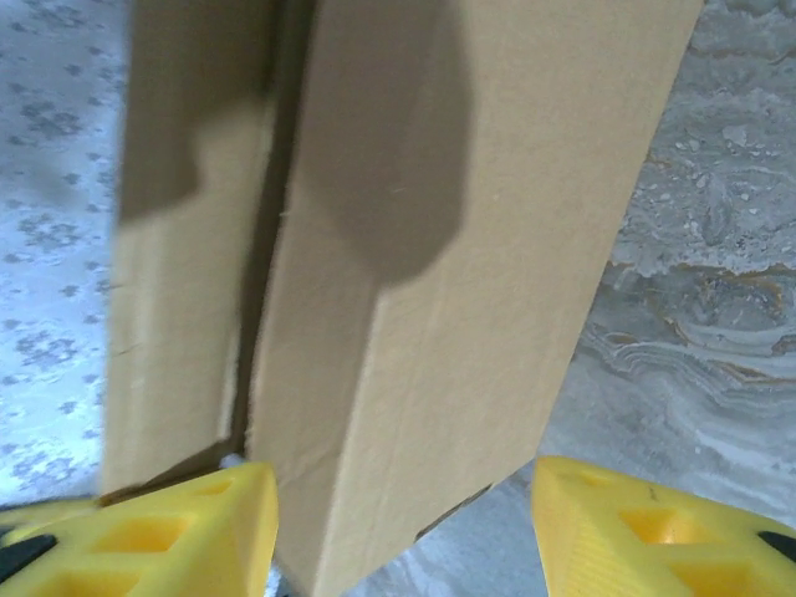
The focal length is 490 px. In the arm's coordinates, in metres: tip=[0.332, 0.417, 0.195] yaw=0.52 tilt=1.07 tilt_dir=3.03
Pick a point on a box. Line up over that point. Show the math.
Box: at (416, 235)
Spot straight below the gripper: (765, 408)
Error right in the picture ≈ -0.022 m
Error up in the picture ≈ 0.055 m
Picture right, in the arm's axes = (cos(yaw), sin(yaw)) = (cos(0.52), sin(0.52)) = (0.868, 0.497)
Picture up, in the arm's axes = (-sin(yaw), cos(yaw)) = (-0.497, 0.868)
Move = error right * picture right + error up * picture up = -0.022 * (0.868, 0.497) + 0.055 * (-0.497, 0.868) = (-0.046, 0.037) m
New position = tip + move = (0.332, 0.417) + (-0.046, 0.037) = (0.286, 0.454) m
Length of the move = sqrt((-0.046)^2 + 0.037^2) = 0.059 m
Already lined up (within 0.02 m)? 0.059 >= 0.02, so no
